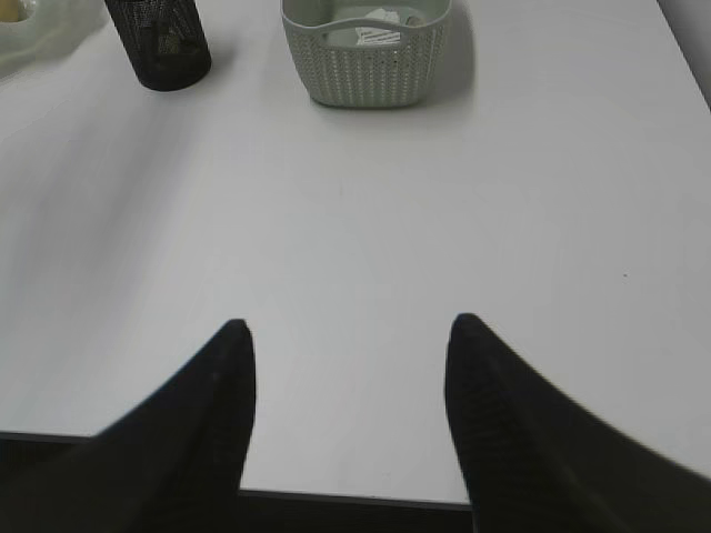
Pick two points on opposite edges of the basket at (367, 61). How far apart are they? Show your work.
True size ≈ 13.2 cm
Edge pixels: (291, 54), (441, 54)
Apparent size = 441 - 291 = 150 px
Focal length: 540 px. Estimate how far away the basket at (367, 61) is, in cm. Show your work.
Depth = focal length * true size / apparent size = 540 * 13.2 / 150 = 47.5 cm
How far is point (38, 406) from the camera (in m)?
0.359
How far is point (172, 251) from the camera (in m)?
0.430
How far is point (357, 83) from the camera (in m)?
0.491
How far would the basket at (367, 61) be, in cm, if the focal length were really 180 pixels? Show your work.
Depth = focal length * true size / apparent size = 180 * 13.2 / 150 = 15.8 cm
